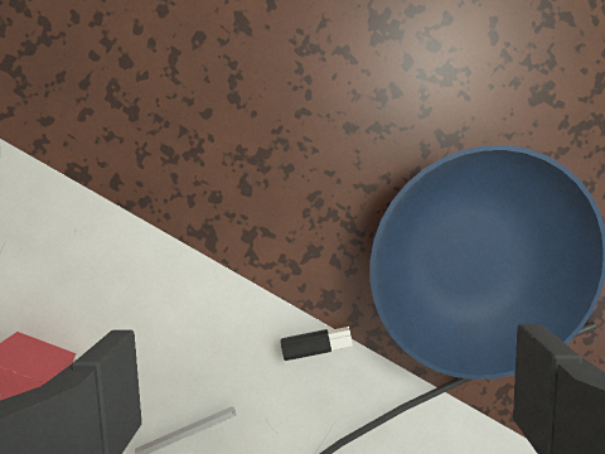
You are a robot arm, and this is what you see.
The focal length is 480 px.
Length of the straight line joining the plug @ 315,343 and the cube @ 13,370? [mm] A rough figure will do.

approx. 186 mm

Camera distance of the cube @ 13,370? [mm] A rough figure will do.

approx. 296 mm

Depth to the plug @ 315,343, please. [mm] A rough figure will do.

approx. 323 mm

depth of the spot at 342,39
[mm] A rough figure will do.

approx. 301 mm

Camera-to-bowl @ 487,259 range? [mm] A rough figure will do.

approx. 323 mm

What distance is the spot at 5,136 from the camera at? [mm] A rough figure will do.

approx. 311 mm

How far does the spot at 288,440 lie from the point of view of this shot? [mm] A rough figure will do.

approx. 350 mm

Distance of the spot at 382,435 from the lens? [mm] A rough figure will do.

approx. 350 mm

